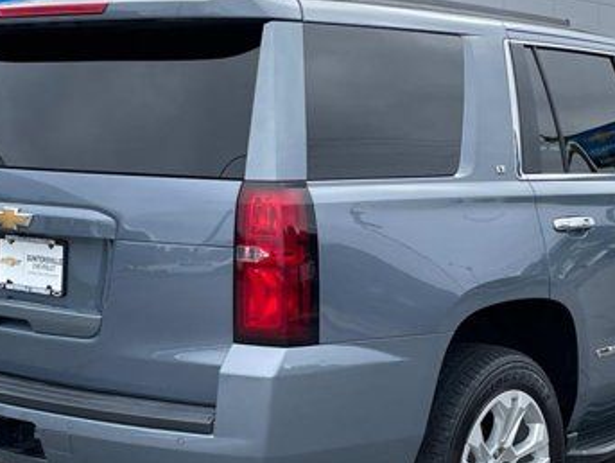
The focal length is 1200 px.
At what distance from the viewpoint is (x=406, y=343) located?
3426 mm

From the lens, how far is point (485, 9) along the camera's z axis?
4322 mm

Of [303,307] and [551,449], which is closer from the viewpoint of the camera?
[303,307]

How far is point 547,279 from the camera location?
3.90 metres

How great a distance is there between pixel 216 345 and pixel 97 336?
39 centimetres

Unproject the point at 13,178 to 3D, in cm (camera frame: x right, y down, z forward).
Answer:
(-87, -16, 365)

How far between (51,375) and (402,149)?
1.23m

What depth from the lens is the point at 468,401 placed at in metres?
3.62

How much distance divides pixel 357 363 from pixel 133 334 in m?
0.63

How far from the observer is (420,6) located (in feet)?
13.1

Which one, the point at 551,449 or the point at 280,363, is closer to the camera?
the point at 280,363

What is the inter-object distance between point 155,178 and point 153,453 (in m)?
0.75

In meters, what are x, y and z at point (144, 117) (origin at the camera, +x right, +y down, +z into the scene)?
(-0.46, -0.32, 3.48)

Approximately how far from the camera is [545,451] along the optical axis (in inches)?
158

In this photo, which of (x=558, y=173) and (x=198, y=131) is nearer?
(x=198, y=131)

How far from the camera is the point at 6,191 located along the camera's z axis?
12.0 ft

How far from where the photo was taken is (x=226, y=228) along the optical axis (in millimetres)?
3236

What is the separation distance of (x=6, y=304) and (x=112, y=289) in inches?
16.6

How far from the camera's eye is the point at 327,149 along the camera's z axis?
11.2 feet

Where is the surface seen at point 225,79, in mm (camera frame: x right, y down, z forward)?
(-229, -423, 3401)

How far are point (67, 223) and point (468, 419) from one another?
133 centimetres
